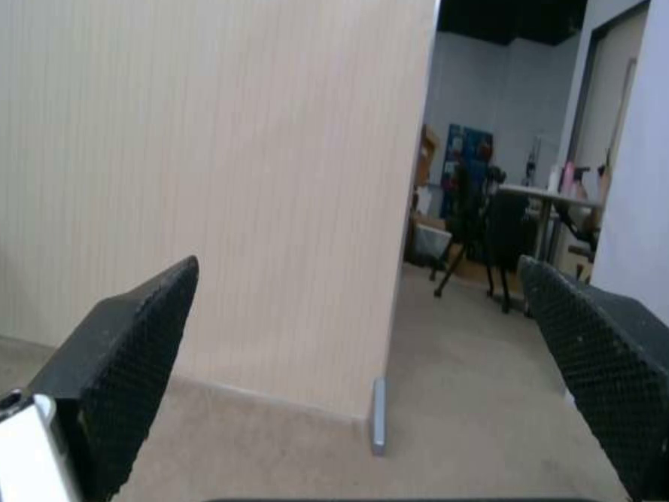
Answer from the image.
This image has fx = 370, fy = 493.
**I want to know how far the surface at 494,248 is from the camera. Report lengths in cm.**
about 280.9cm

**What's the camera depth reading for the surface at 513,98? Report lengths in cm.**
about 528.9cm

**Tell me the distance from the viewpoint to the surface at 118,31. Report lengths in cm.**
about 90.2cm

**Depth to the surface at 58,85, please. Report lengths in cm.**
about 92.4cm

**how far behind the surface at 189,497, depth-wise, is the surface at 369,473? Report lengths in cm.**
about 15.5cm

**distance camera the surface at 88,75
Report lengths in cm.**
about 92.0cm

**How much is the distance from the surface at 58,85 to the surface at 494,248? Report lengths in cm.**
about 272.3cm

